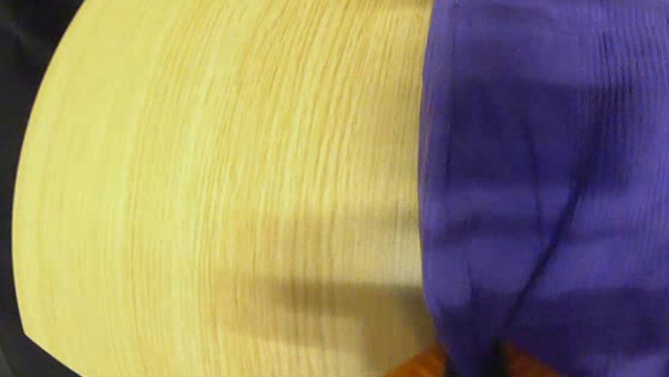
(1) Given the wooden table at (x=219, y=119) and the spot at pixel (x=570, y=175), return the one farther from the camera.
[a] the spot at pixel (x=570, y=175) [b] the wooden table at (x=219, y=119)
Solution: [b] the wooden table at (x=219, y=119)
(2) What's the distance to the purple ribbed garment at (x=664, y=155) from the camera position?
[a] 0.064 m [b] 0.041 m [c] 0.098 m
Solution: [c] 0.098 m
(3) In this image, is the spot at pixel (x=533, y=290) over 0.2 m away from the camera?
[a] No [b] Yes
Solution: [a] No
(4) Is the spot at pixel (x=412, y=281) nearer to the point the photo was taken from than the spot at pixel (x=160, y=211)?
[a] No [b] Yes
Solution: [b] Yes
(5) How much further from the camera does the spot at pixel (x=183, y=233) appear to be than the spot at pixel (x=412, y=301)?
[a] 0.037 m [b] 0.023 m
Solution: [a] 0.037 m
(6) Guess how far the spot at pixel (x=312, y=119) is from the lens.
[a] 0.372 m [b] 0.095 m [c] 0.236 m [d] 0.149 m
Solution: [d] 0.149 m
